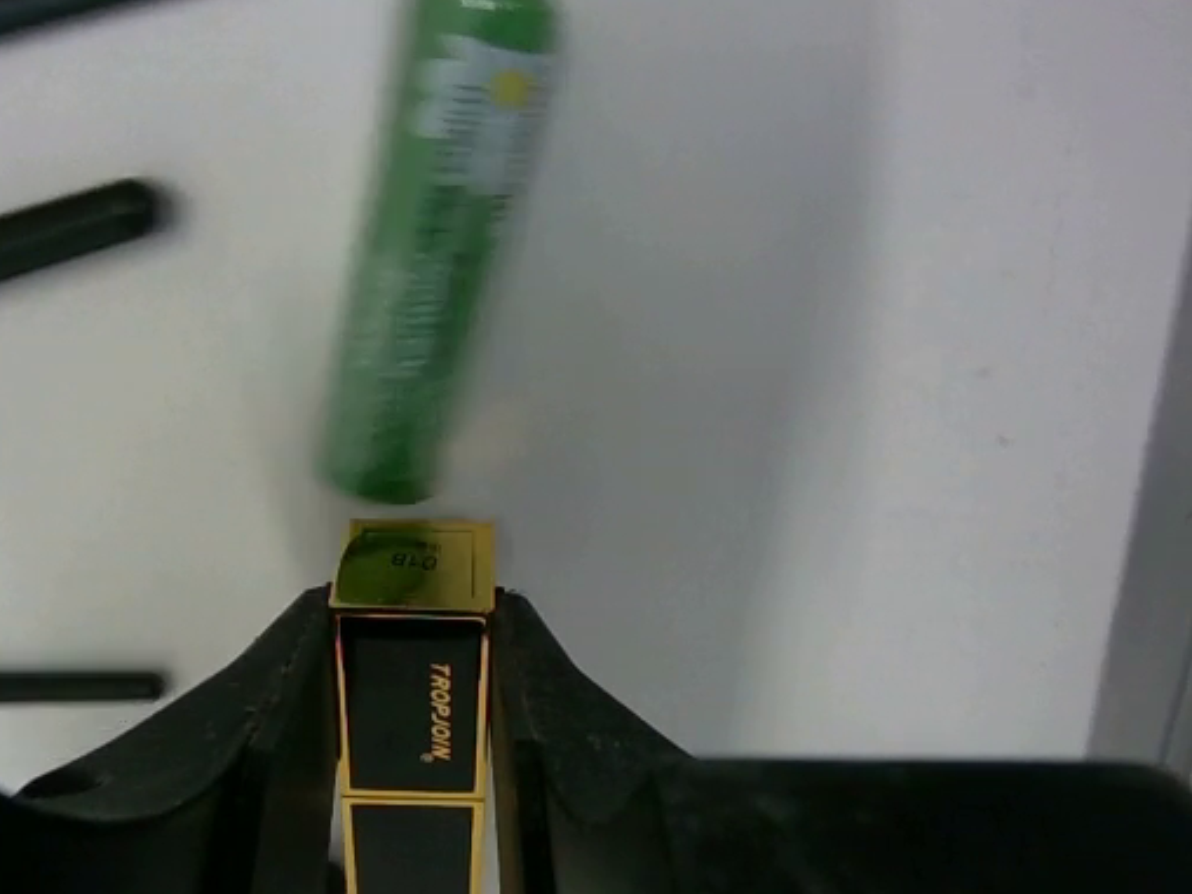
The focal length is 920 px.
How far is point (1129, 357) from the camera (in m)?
0.14
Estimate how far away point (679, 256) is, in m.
0.13
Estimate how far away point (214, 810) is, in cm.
6.5
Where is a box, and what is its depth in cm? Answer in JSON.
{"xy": [414, 587], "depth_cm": 12.7}
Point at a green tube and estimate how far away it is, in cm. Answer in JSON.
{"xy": [470, 85], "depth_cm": 10.5}
